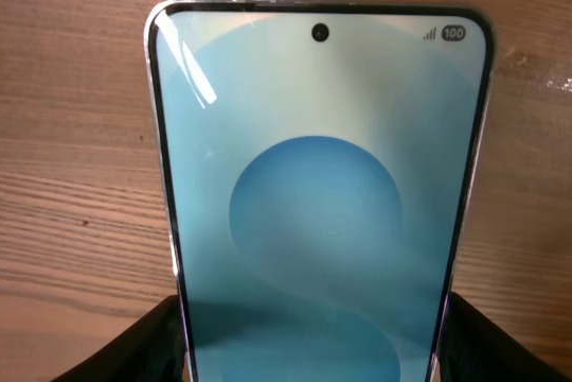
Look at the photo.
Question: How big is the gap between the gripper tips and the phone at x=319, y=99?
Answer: Around 6 cm to the phone at x=319, y=99.

